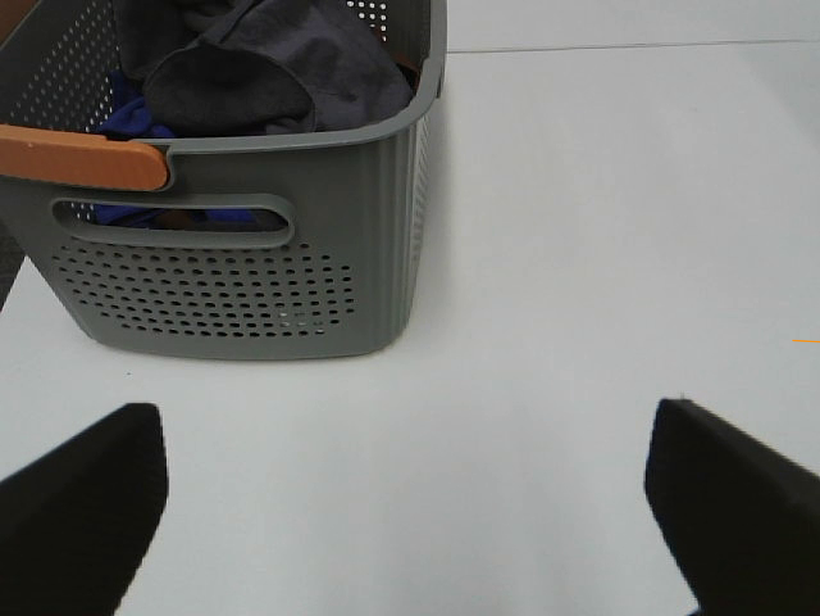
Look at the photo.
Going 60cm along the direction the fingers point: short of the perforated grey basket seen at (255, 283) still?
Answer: nope
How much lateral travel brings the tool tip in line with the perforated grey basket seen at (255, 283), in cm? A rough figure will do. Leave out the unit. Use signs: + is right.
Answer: -8
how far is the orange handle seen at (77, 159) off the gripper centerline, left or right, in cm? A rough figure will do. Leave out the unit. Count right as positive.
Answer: -14
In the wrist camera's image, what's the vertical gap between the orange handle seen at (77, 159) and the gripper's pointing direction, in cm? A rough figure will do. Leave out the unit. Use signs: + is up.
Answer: +2
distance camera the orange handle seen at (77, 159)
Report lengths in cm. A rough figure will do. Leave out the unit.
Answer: 28
